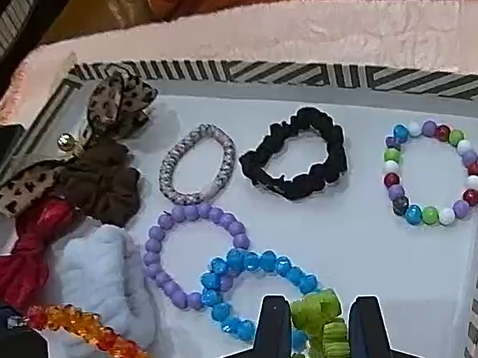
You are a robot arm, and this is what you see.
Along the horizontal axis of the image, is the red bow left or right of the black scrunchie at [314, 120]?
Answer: Left.
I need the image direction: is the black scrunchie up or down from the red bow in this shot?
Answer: Up.
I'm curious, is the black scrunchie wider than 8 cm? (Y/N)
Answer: N.
